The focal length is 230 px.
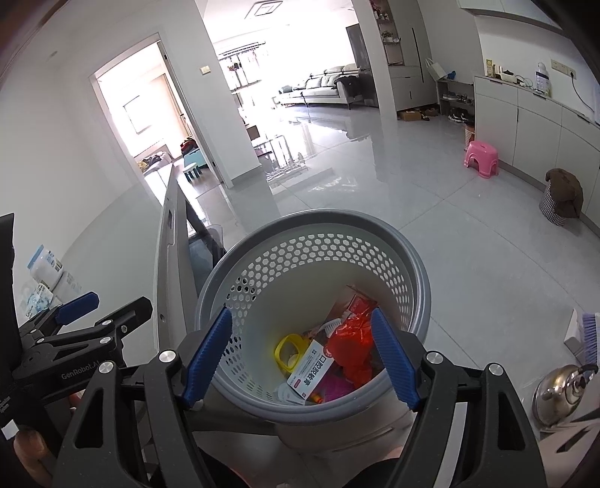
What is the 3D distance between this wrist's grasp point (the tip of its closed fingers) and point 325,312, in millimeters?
317

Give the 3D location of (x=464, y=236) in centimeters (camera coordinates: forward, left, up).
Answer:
(108.5, -94.5, 11.6)

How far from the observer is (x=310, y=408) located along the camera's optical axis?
151 millimetres

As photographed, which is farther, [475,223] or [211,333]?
[475,223]

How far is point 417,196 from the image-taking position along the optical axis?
1.433 m

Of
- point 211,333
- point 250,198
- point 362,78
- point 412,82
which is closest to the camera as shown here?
point 211,333

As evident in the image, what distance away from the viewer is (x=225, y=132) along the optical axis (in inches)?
78.78

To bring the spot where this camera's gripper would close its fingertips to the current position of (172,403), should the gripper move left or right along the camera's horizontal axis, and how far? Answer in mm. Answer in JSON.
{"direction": "left", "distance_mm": 39}

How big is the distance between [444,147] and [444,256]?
1576 millimetres

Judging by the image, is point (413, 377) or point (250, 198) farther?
point (250, 198)

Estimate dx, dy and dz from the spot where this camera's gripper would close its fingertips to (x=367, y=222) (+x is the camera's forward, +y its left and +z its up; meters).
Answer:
(0.146, -0.081, 0.079)

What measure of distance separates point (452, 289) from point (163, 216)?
1.150 meters

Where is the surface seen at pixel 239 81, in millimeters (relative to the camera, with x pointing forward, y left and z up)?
(4738, 1646, 4701)

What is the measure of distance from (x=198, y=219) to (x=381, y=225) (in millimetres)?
1069

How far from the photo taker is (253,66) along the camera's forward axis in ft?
15.213

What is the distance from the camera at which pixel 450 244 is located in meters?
1.079

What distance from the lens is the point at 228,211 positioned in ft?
6.558

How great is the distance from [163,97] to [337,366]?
6.410 metres

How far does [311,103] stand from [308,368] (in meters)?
5.934

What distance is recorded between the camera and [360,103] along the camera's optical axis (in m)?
3.622

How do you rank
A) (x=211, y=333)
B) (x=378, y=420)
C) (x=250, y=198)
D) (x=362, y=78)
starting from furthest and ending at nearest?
(x=362, y=78) > (x=250, y=198) > (x=378, y=420) > (x=211, y=333)

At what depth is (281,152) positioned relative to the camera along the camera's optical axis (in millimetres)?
2721

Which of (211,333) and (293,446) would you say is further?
(293,446)

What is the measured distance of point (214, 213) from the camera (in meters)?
2.060

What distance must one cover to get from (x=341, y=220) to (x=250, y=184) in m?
2.158

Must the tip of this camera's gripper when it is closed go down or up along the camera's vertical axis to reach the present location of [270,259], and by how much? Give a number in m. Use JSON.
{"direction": "up", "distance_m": 0.032}

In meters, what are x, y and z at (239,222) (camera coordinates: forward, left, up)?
(1.811, 0.501, 0.272)
